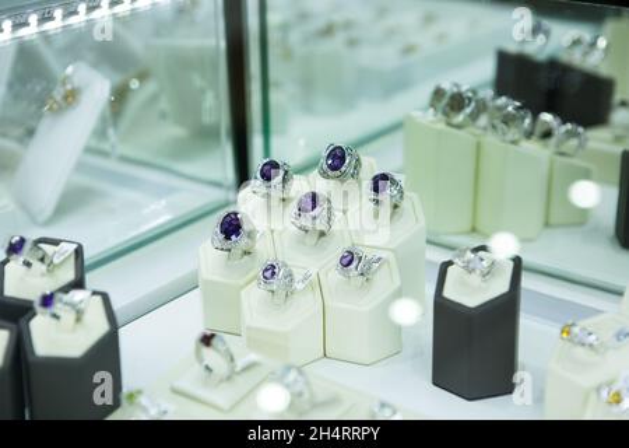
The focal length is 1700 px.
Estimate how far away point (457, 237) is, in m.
0.861
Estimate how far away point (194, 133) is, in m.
0.938
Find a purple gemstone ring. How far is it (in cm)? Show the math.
Pixel: (281, 280)
Edges: (257, 276), (306, 284)
Apparent size = √((306 − 257)² + (284 − 276)²) = 50 px
Physical size ≈ 2.1 cm
Depth = focal length × physical size / apparent size = 1700 × 2.1 / 50 = 71.4 cm
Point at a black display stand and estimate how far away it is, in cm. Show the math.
Pixel: (477, 340)
Edges: (467, 399), (485, 248)
Apparent size = √((485 − 467)² + (399 − 248)²) = 152 px
Physical size ≈ 6.3 cm
Depth = focal length × physical size / apparent size = 1700 × 6.3 / 152 = 70.5 cm
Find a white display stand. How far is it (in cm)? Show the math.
Pixel: (59, 146)
Edges: (27, 210), (97, 72)
Apparent size = √((97 − 27)² + (210 − 72)²) = 155 px
Physical size ≈ 7.9 cm
Depth = focal length × physical size / apparent size = 1700 × 7.9 / 155 = 86.6 cm
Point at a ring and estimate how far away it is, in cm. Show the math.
Pixel: (64, 305)
Edges: (34, 307), (88, 304)
Apparent size = √((88 − 34)² + (307 − 304)²) = 54 px
Physical size ≈ 2.2 cm
Depth = focal length × physical size / apparent size = 1700 × 2.2 / 54 = 69.3 cm
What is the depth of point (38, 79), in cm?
86.0
